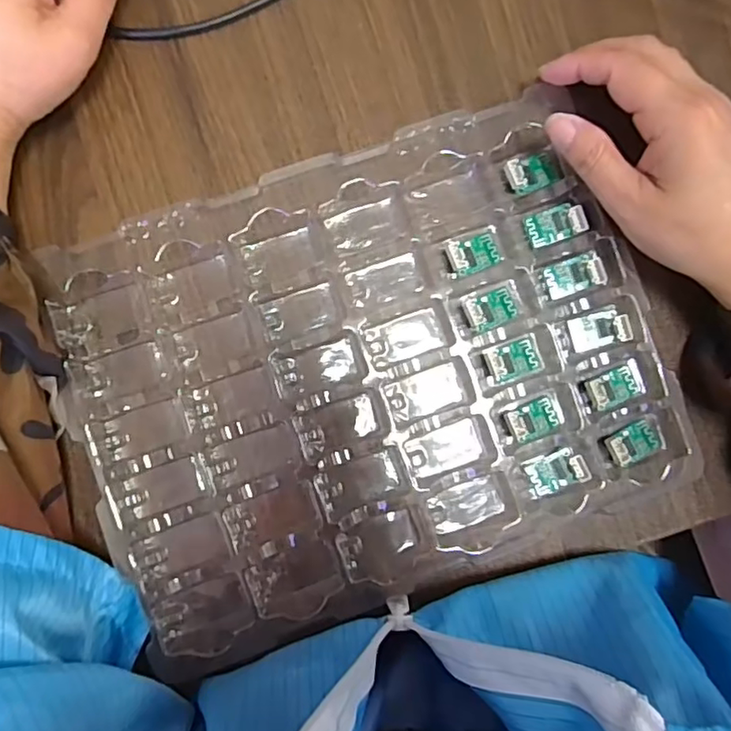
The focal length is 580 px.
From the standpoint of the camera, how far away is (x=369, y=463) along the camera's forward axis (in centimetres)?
29.1

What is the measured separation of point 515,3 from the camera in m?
0.308

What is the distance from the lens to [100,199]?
0.289m

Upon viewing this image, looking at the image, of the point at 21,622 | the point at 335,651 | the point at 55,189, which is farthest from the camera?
the point at 55,189

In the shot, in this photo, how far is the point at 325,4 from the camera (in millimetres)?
300

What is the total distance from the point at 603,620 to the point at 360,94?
275 mm

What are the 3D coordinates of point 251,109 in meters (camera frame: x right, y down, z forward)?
(-0.059, -0.132, 0.298)

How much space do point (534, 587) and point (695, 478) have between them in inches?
4.25

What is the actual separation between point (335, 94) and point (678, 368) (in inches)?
9.09

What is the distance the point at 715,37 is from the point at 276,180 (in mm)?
248

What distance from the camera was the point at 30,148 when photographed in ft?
0.946

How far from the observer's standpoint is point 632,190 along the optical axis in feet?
0.861

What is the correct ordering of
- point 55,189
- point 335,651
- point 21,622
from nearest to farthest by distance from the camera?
point 21,622 → point 335,651 → point 55,189

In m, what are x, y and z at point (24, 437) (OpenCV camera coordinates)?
(-0.151, 0.032, 0.256)

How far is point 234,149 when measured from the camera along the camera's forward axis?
297mm

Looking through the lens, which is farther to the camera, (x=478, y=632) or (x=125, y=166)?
(x=125, y=166)

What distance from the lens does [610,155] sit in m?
0.265

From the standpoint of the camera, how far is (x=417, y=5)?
305mm

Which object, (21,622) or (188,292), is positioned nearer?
(21,622)

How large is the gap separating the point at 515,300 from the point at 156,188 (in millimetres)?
191

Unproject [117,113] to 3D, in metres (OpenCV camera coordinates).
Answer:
(-0.126, -0.128, 0.294)

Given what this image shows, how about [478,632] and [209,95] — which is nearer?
[478,632]

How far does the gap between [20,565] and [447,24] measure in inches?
12.78
